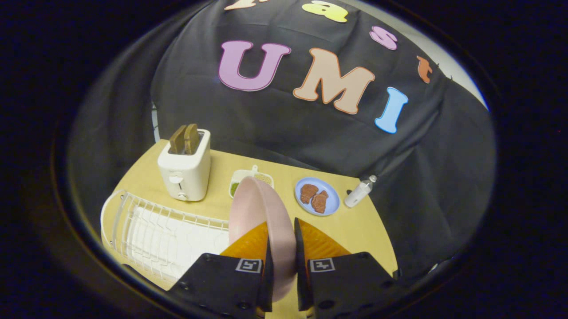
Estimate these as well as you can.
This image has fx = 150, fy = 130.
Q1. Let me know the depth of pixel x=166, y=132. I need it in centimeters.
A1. 62

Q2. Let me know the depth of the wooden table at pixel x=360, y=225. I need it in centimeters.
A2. 51

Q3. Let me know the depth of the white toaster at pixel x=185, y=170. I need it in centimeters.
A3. 30

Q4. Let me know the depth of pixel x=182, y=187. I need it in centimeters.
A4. 33

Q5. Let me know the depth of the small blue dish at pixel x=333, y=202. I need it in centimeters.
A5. 56

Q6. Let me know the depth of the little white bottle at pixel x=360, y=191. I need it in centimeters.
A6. 52

